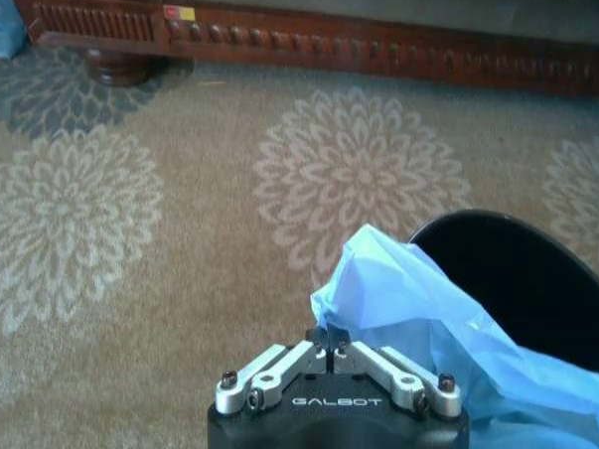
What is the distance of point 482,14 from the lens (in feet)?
2.019

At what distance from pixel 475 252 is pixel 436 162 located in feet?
1.359

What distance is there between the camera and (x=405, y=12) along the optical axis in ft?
2.028

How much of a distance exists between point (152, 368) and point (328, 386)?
0.408 meters

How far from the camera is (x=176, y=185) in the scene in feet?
2.037

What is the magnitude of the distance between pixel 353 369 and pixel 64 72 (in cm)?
88.2

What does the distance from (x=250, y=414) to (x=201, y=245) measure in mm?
468

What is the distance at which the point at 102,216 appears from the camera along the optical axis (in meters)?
0.576

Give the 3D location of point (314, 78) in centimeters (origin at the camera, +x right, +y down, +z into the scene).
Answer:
(3.7, -27.0, 80.0)

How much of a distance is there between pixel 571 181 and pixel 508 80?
0.220 m

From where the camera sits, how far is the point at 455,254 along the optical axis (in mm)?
314

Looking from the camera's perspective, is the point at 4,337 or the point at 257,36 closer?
the point at 4,337

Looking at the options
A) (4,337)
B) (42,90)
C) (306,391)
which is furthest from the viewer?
(42,90)

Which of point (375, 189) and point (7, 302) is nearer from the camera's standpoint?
point (7, 302)

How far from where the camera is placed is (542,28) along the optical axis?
63.0 cm

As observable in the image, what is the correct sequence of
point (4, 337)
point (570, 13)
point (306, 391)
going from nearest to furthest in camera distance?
point (306, 391) → point (4, 337) → point (570, 13)

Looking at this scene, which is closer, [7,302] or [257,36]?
[7,302]

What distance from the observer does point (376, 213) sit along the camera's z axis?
62.2 cm

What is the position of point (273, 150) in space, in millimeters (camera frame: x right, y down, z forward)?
(-53, -116, 680)

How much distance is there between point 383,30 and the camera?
634mm

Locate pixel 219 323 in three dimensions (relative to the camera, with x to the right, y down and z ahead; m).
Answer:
(-0.123, 0.114, 0.500)

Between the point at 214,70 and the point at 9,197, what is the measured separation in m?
0.445

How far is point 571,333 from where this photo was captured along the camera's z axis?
0.292 meters
